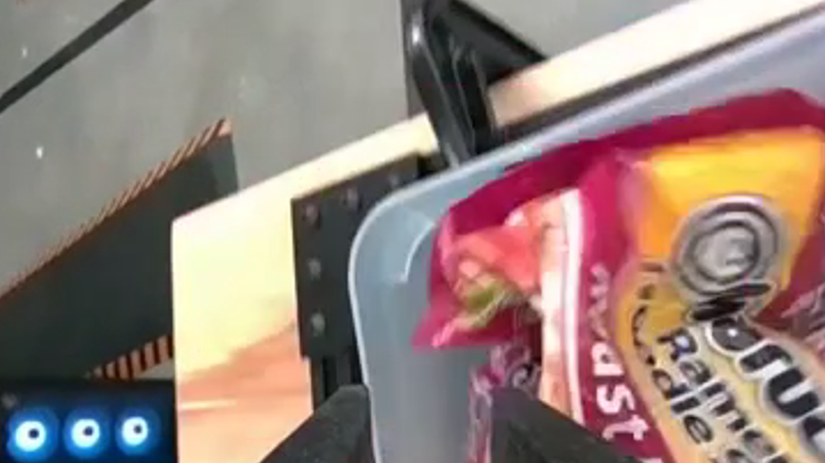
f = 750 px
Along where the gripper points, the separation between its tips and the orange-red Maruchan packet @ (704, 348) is 3.5 cm.
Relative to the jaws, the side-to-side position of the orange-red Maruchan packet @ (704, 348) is 5.6 cm to the right.
